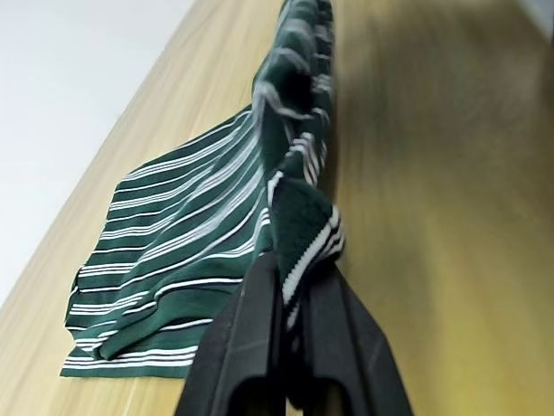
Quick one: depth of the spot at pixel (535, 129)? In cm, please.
11.3 cm

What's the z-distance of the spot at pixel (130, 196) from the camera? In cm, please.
33.3 cm

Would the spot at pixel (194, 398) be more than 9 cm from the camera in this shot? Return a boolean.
false

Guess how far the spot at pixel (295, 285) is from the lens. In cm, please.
6.7 cm

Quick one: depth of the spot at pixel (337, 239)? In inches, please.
3.1 in

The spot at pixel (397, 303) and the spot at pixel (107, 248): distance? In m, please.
0.288 m

